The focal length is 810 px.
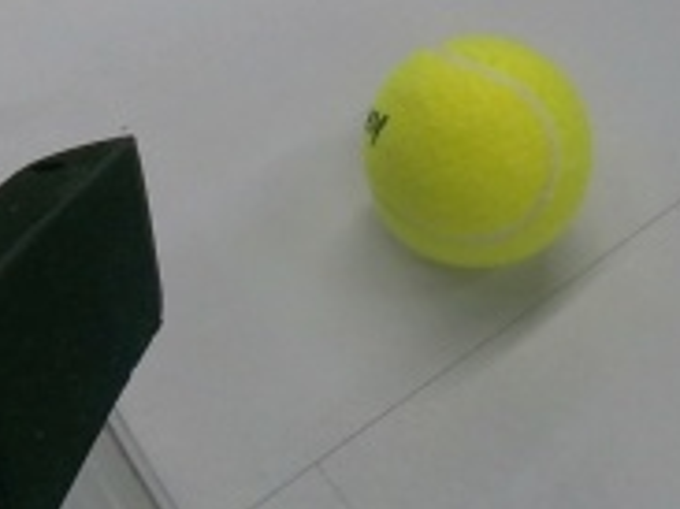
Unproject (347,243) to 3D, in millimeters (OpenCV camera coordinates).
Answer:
(3, -4, 256)

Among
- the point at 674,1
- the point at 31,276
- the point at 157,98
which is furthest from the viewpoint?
the point at 674,1

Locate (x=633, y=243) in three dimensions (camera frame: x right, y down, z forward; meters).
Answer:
(0.095, -0.004, 0.252)

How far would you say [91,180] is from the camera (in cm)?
8.8

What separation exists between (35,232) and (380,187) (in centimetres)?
15.0

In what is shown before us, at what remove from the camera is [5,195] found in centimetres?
8.6

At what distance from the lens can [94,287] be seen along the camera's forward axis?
89 millimetres

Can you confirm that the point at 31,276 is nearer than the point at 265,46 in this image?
Yes

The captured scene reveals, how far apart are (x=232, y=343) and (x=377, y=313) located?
0.042 m

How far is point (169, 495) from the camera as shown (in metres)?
0.211

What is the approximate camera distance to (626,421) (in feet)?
0.710

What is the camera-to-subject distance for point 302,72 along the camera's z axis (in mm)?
302

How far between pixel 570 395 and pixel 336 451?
6.7 centimetres

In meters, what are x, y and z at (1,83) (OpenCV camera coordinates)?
(-0.118, -0.061, 0.303)

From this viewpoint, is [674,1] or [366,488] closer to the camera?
[366,488]

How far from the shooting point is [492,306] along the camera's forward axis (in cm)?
24.0

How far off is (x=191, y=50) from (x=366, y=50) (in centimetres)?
6.5

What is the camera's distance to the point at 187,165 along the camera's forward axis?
0.907 feet

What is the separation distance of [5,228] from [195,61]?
23.8 centimetres

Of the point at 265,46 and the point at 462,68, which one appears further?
the point at 265,46

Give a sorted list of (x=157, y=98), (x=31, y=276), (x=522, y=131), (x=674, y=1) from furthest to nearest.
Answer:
(x=674, y=1)
(x=157, y=98)
(x=522, y=131)
(x=31, y=276)

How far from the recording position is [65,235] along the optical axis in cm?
8.3

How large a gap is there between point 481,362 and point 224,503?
0.079 m
